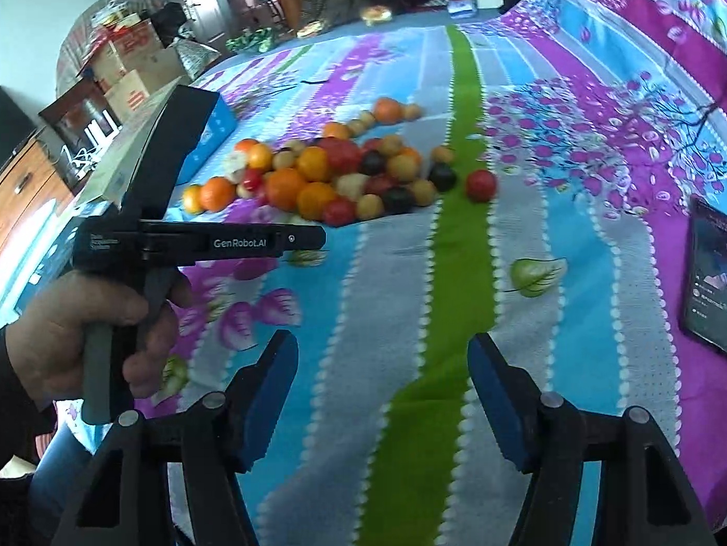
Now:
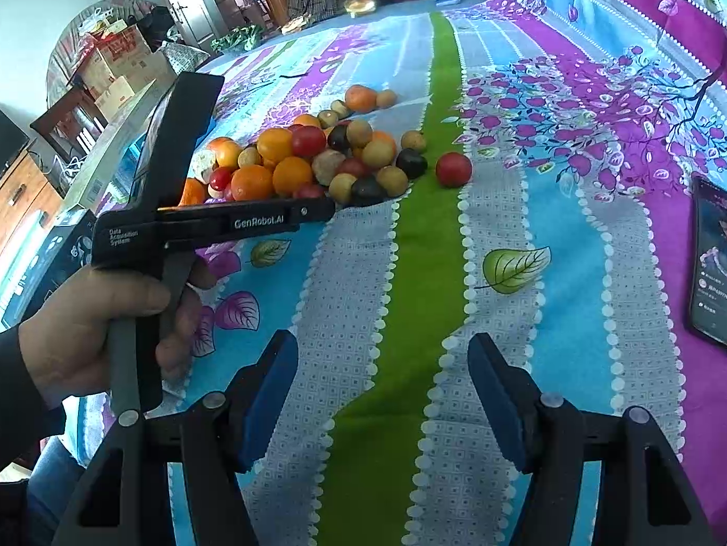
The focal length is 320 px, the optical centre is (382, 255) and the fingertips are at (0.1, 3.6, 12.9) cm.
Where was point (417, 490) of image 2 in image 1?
[457, 467]
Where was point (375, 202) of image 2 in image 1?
[407, 211]
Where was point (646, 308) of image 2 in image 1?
[648, 312]
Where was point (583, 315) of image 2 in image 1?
[594, 316]
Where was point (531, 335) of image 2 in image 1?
[554, 331]
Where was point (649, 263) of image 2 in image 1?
[651, 274]
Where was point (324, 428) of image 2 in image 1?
[378, 412]
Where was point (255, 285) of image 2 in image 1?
[294, 283]
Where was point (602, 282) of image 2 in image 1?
[611, 288]
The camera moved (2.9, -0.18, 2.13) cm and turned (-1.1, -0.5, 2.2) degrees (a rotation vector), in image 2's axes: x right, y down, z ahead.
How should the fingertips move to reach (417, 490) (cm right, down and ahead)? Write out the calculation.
Match in image 1: (457, 467)
Lens distortion: too large to triangulate
Depth by eye ≈ 11.8 cm
Right of the camera ≈ 1.6 cm
Down from the camera ≈ 10.9 cm
From the fingertips = (right, down, depth) - fingertips = (1.6, 10.9, 11.8) - (0.1, 3.6, 12.9) = (1.5, 7.3, -1.1) cm
Would the fingertips close on that exact spot? no
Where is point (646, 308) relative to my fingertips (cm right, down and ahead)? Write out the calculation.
Match in image 1: (648, 312)
Lens distortion: too large to triangulate
Depth by eye ≈ 13.3 cm
Right of the camera ≈ 14.9 cm
Down from the camera ≈ 3.0 cm
From the fingertips = (right, down, depth) - fingertips = (14.9, 3.0, 13.3) - (0.1, 3.6, 12.9) = (14.8, -0.6, 0.4) cm
Would the fingertips close on that exact spot? no
